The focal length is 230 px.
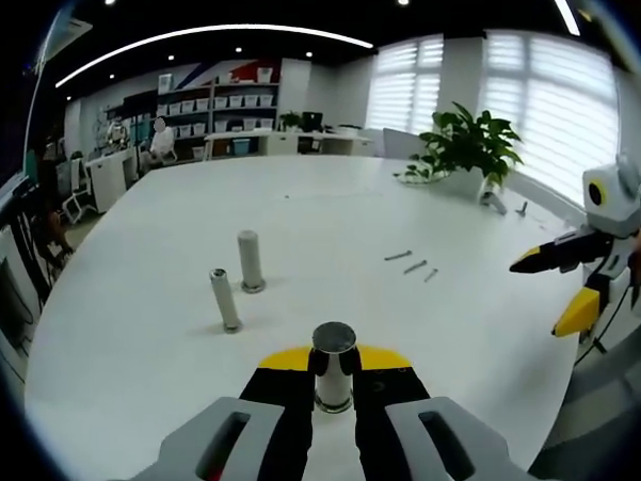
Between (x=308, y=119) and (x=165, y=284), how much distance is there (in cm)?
361.7

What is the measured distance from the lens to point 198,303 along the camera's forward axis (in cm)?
20.4

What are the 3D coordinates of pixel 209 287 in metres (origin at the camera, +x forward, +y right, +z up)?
(0.227, -0.124, -0.051)

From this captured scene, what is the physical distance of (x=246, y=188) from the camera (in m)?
0.537

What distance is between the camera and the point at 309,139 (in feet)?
12.090

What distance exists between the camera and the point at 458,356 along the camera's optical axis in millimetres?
165

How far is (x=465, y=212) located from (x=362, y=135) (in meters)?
3.746

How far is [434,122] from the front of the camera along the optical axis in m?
0.735

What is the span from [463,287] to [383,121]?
383.4 centimetres

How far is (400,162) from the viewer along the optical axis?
120.9cm

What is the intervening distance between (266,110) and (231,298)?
5.092 meters

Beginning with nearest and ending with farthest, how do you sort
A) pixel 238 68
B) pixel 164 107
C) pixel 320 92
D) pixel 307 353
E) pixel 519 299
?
pixel 307 353 < pixel 519 299 < pixel 164 107 < pixel 238 68 < pixel 320 92

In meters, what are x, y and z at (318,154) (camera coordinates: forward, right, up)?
(3.799, -0.046, 1.531)

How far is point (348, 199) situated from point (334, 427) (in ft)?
1.475

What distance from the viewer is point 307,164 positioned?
832 millimetres

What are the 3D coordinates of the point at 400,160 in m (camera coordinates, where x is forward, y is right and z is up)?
(1.276, 0.491, 0.500)

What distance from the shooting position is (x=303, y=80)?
4280 millimetres

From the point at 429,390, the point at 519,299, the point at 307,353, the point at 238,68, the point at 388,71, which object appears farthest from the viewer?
the point at 238,68

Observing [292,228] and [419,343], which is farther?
[292,228]

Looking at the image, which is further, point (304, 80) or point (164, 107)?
point (304, 80)

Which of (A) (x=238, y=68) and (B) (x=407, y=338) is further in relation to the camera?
(A) (x=238, y=68)

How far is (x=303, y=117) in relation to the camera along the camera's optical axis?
3.204m

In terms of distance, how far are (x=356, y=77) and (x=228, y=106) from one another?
8.975ft
